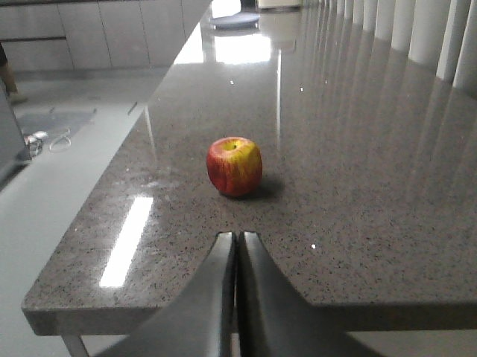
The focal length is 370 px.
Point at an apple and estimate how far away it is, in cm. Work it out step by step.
Pixel: (234, 158)
Edge pixels: (234, 137), (234, 196)
Size in the image = 196 - 137 = 59 px
True size ≈ 7.7 cm
Depth = focal length · true size / size in the image = 370 · 7.7 / 59 = 48.3 cm
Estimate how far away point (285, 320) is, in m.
0.072
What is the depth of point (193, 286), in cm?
8.7
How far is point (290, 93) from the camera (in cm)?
81.3
